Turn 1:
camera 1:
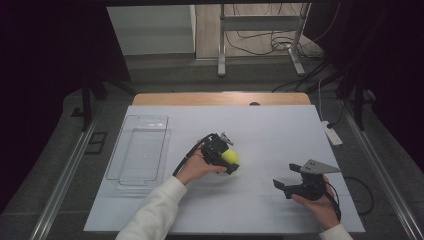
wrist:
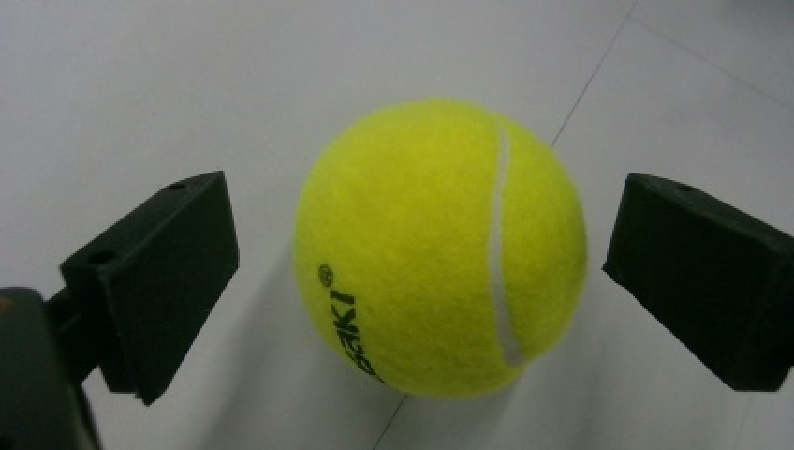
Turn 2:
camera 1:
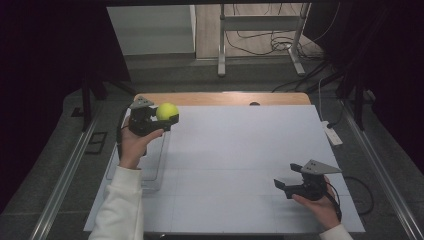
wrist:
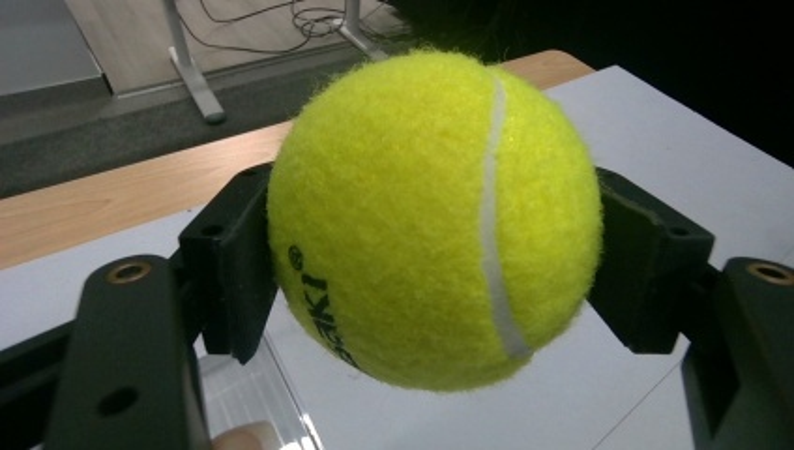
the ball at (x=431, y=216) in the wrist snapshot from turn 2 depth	5.0 centimeters
